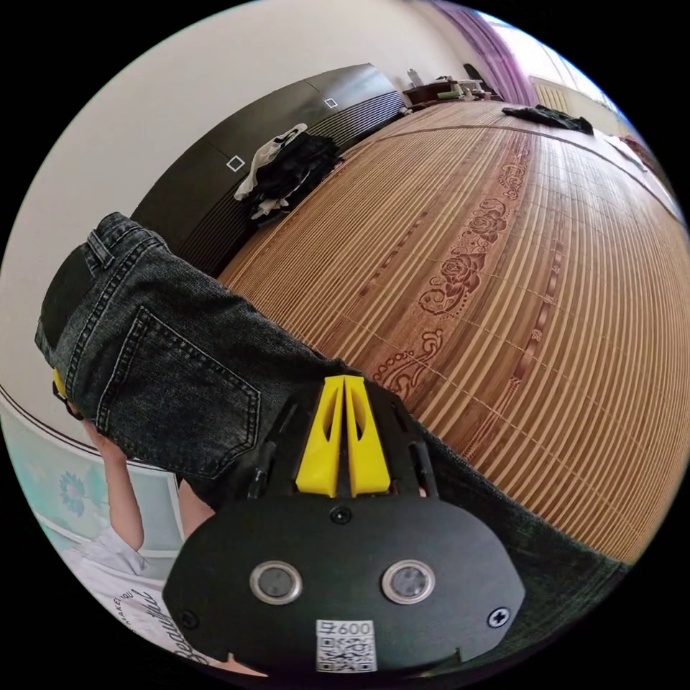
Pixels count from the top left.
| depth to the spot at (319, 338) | 40 centimeters |
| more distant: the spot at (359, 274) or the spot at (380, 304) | The spot at (359, 274) |
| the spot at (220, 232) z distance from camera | 102 centimeters |
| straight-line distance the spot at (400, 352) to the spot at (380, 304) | 10 centimeters |
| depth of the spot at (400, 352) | 30 centimeters |
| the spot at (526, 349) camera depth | 20 centimeters |
